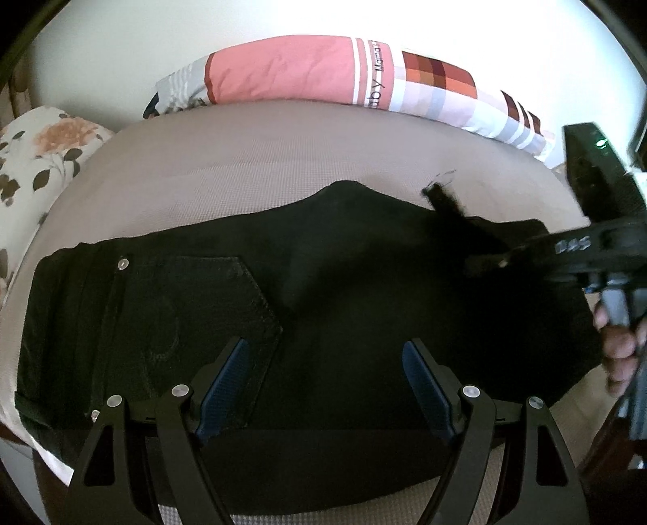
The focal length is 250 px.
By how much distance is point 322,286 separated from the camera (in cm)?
17.2

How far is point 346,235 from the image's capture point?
0.196 m

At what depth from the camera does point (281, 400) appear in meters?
0.129

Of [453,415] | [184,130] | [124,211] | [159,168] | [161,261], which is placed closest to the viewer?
[453,415]

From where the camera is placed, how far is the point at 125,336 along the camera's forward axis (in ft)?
0.425

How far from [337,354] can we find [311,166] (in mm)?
213

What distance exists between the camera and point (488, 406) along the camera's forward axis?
59mm

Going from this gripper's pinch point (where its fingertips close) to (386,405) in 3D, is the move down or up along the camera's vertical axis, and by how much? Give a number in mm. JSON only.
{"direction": "down", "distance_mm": 45}

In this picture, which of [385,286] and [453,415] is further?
[385,286]

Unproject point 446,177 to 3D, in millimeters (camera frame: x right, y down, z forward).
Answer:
(169, -133, 293)

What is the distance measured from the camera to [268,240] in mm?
184

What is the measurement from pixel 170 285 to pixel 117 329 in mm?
56

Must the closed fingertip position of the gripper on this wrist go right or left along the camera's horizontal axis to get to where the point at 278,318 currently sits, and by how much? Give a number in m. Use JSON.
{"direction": "left", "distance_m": 0.029}

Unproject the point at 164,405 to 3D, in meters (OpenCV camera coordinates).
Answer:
(-0.052, 0.044, 0.061)

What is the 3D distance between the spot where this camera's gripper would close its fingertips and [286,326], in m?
0.033

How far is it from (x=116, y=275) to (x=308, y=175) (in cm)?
21.6

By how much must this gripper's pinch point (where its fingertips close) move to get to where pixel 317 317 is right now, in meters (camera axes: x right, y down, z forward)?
(-0.004, -0.006, 0.030)

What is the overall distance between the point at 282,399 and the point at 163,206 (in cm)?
22.4

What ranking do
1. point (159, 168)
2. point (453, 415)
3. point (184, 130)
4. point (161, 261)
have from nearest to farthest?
point (453, 415) < point (161, 261) < point (159, 168) < point (184, 130)

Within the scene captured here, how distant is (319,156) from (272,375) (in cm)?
25.3

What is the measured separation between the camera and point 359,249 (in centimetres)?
19.1

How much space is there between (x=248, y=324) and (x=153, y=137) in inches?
15.99

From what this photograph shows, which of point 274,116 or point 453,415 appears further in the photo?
point 274,116

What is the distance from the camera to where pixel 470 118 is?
396 mm

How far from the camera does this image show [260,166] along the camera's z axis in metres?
0.264

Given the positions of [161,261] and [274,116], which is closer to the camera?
[161,261]

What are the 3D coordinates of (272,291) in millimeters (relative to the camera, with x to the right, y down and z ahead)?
(-34, 12, 165)
